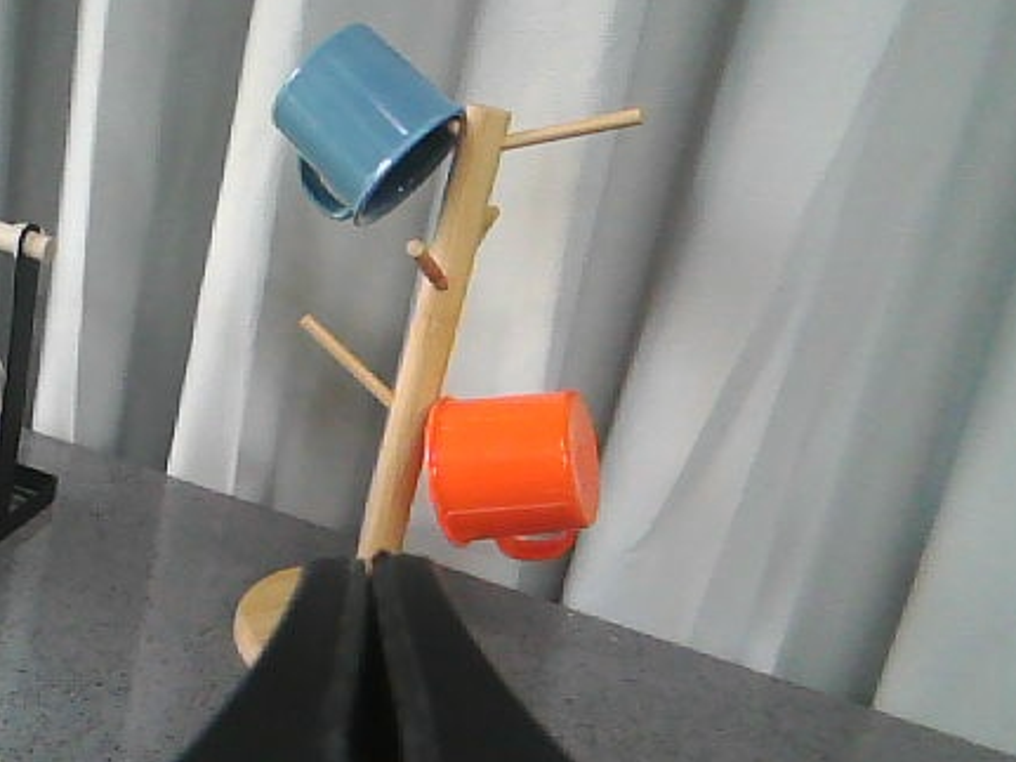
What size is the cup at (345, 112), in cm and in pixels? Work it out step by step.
True size ≈ 8.3 cm
Edge pixels: (299, 66), (419, 186)
Apparent size = √((419 − 299)² + (186 − 66)²) = 170 px
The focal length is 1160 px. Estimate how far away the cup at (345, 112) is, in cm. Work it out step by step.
Depth = focal length × true size ÷ apparent size = 1160 × 8.3 ÷ 170 = 56.6 cm
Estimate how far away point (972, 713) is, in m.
0.657
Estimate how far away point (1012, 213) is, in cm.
61.4
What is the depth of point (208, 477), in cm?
76.9
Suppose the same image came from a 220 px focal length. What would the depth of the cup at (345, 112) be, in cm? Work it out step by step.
Depth = focal length × true size ÷ apparent size = 220 × 8.3 ÷ 170 = 10.7 cm
